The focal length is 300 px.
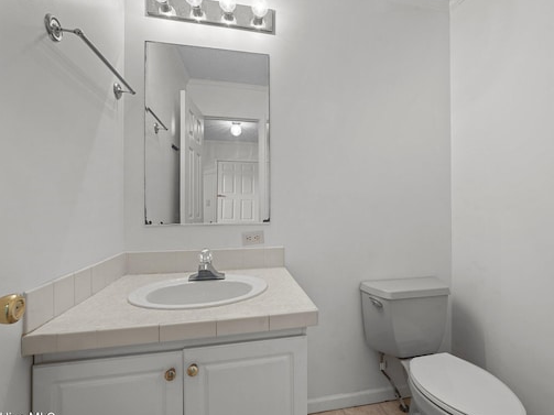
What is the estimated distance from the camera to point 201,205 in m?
1.60

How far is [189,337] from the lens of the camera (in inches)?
35.6

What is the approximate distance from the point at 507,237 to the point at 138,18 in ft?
6.99

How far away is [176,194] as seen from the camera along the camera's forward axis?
159 cm

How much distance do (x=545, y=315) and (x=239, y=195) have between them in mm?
1520

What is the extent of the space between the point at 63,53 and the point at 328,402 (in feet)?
6.41

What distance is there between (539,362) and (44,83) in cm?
214

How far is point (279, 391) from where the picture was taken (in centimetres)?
96

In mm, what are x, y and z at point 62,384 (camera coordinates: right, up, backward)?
(-575, -481, -879)

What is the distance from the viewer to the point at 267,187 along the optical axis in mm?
1613

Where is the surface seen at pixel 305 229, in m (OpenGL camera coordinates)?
(0.17, -0.12, -1.65)

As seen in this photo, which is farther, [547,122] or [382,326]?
[382,326]

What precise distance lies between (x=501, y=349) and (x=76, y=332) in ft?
5.88

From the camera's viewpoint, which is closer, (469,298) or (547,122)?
(547,122)

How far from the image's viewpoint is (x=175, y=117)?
1598 millimetres

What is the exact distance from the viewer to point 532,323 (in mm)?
1241

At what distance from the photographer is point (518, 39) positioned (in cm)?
130

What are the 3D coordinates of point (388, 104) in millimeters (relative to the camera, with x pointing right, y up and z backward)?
(668, 617, -1707)

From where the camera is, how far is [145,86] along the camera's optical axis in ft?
5.09

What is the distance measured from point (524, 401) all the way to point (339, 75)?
6.15ft
